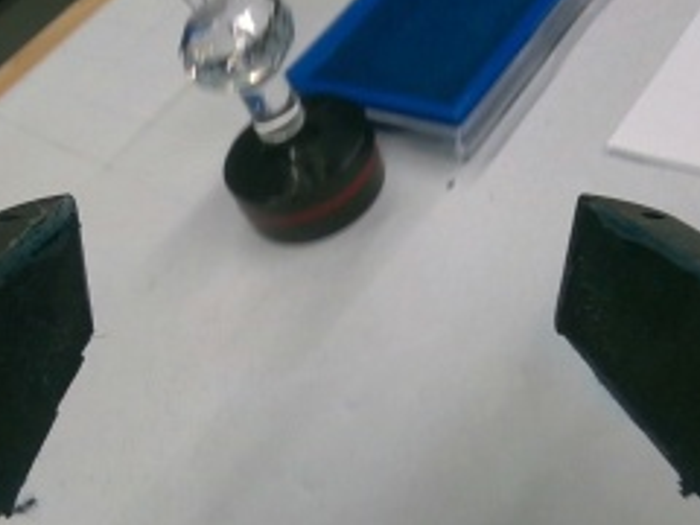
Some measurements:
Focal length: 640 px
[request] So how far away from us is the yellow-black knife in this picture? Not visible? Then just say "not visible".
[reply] not visible
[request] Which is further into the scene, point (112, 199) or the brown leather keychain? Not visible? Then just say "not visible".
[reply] not visible
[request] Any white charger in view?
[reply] no
